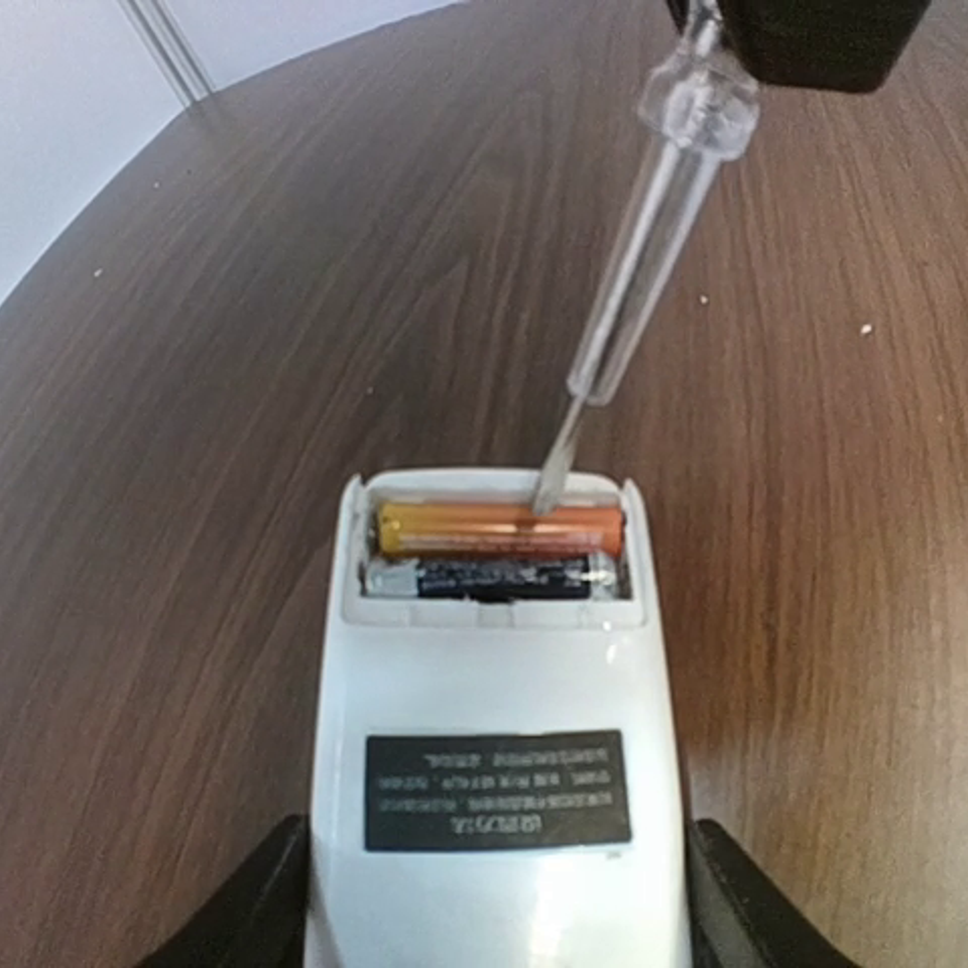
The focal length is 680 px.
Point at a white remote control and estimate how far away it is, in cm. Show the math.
Location: (491, 684)
Opposite edges: (317, 717), (672, 717)
Size in the image = 672 - 317 = 355 px
Physical size ≈ 5.3 cm
Distance = focal length * physical size / size in the image = 680 * 5.3 / 355 = 10.2 cm
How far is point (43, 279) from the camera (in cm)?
40.2
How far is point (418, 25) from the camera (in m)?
0.441
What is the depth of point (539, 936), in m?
0.076
